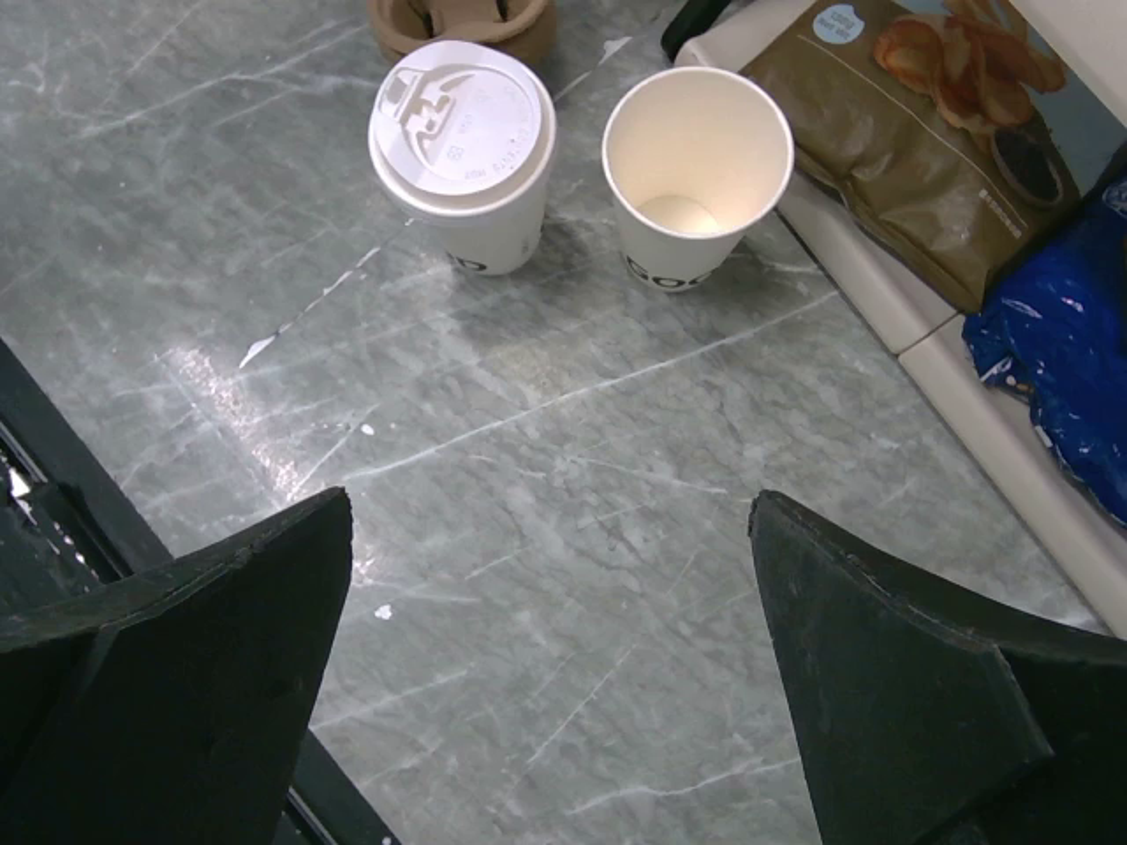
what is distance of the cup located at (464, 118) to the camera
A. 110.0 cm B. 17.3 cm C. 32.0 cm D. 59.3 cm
C
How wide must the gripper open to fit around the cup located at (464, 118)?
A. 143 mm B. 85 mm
B
